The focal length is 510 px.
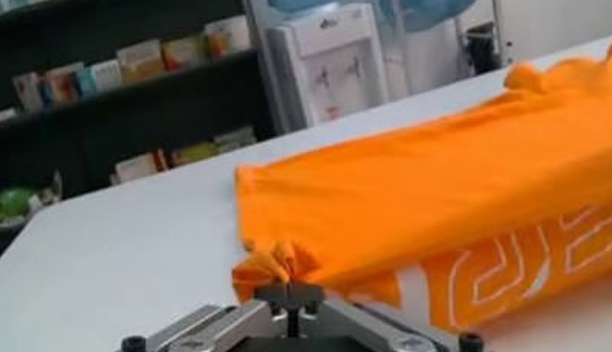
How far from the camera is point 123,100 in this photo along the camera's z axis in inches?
71.52

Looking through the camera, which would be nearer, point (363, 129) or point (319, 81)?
point (363, 129)

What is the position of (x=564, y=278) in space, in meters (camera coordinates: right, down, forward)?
(0.129, 0.051, 0.267)

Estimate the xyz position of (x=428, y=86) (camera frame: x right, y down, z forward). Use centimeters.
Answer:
(48.9, -36.2, 209.7)

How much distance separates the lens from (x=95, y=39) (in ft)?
5.752

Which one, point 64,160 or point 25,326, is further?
point 64,160

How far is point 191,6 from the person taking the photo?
5.871 feet

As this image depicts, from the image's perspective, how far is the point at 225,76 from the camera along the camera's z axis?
1867 millimetres

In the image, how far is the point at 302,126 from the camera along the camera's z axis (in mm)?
1693

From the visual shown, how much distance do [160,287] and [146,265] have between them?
4.9cm

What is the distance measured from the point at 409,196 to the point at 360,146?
139 mm

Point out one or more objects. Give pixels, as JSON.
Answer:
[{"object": "T-shirt", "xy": [287, 264]}]

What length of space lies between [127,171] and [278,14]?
0.768 metres

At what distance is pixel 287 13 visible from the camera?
1652mm

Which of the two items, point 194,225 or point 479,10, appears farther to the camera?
point 479,10

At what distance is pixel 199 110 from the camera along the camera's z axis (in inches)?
74.17

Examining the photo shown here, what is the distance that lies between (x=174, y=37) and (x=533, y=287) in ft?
5.726

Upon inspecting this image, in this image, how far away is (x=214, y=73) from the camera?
1854 millimetres
